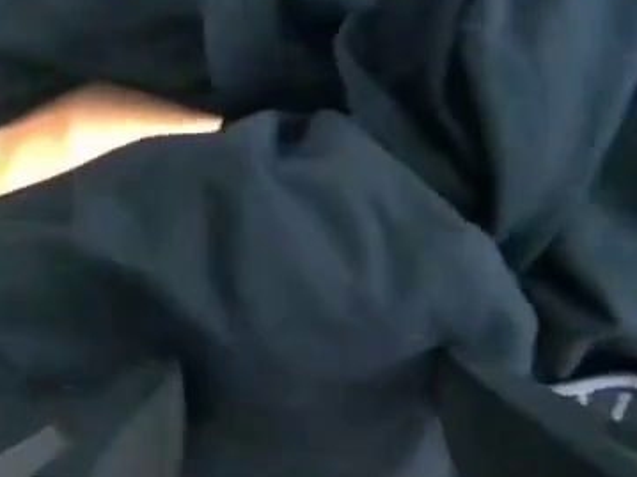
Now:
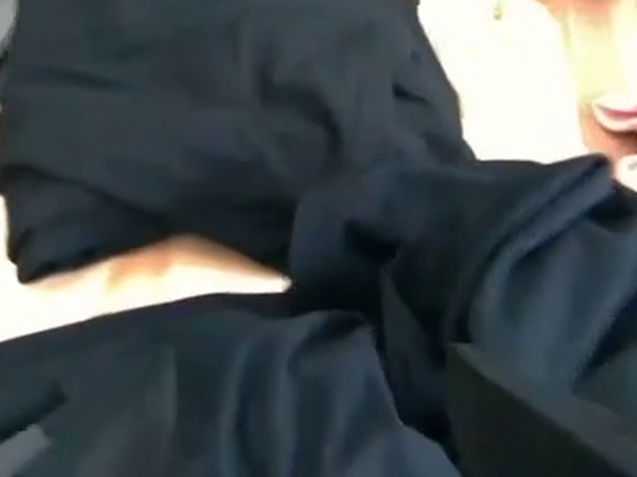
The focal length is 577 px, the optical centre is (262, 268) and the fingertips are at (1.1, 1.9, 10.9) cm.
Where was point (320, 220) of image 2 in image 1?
out of view
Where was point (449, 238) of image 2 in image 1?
out of view
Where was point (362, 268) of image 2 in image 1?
[307, 60]
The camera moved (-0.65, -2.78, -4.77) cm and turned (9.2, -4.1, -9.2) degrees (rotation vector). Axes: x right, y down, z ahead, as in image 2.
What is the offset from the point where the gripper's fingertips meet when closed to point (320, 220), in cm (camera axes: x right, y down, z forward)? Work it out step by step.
Match in image 1: out of view, so can't triangulate
Depth by eye: about 18.8 cm
Right of the camera = (x - centre x) * depth / focal length = (320 - 262) * 18.8 / 577 = 1.9 cm
Down from the camera = (y - centre y) * depth / focal length = (220 - 268) * 18.8 / 577 = -1.6 cm
Offset = (right, down, depth) - fingertips = (1.9, -1.6, 18.8) - (1.1, 1.9, 10.9) = (0.8, -3.5, 7.9) cm
Between the fingers? no
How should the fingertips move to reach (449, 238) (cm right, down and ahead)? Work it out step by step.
Match in image 1: out of view, so can't triangulate
Depth by eye: about 16.2 cm
Right of the camera = (x - centre x) * depth / focal length = (449 - 262) * 16.2 / 577 = 5.3 cm
Down from the camera = (y - centre y) * depth / focal length = (238 - 268) * 16.2 / 577 = -0.8 cm
Offset = (right, down, depth) - fingertips = (5.3, -0.8, 16.2) - (1.1, 1.9, 10.9) = (4.2, -2.7, 5.3) cm
Between the fingers? no
